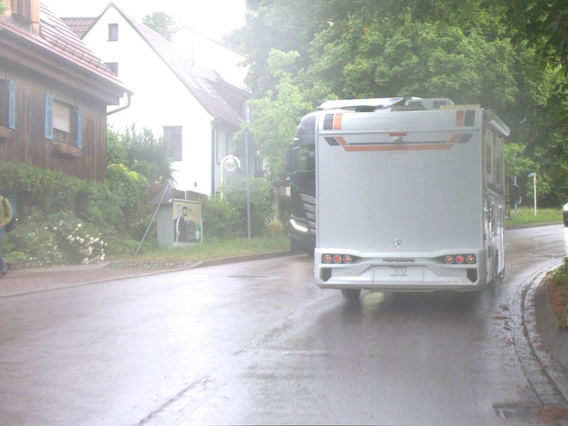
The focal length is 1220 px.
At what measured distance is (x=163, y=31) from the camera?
2096 inches

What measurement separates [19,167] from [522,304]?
14.7m

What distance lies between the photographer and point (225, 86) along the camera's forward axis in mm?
56782

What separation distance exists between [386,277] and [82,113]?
64.4 feet

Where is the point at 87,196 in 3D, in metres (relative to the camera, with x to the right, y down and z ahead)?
(-5.23, -0.44, 32.48)

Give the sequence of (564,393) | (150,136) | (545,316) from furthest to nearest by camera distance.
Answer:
1. (150,136)
2. (545,316)
3. (564,393)

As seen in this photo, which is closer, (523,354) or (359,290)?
(523,354)

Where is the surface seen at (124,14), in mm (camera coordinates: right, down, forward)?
(-6386, -7860, 48612)

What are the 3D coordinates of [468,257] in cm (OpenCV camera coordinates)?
(230, 55, 1515)

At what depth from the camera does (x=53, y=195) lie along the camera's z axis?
30.3 metres

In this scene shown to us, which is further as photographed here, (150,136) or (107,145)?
(150,136)

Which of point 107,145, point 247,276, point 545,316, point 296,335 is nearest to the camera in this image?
point 296,335

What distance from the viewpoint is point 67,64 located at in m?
30.7

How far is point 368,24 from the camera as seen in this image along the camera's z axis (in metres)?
19.3

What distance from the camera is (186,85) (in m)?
48.0

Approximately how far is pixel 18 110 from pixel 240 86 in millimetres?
28340

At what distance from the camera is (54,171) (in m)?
30.1

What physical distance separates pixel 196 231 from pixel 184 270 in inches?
412

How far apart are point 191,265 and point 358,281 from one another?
1011cm

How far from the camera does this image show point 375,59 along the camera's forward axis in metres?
42.3

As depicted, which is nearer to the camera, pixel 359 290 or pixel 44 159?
pixel 359 290

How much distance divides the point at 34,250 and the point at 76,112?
22.1ft

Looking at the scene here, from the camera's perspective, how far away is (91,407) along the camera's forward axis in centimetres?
904
